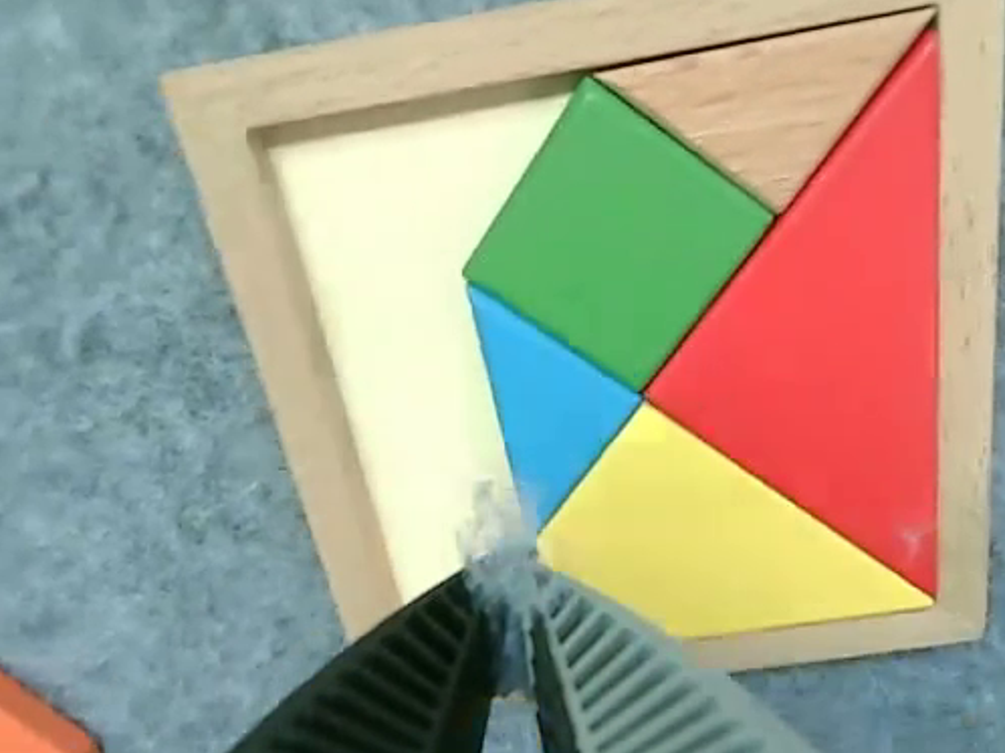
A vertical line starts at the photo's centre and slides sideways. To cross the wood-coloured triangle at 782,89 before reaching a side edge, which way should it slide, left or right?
Right.
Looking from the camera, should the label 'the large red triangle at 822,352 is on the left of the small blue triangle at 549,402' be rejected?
Yes.
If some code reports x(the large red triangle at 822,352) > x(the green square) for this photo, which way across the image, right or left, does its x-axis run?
Right.
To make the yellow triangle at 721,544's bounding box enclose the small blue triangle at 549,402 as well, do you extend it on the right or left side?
Left.
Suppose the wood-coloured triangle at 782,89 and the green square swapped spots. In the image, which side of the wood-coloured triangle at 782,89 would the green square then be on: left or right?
Right.
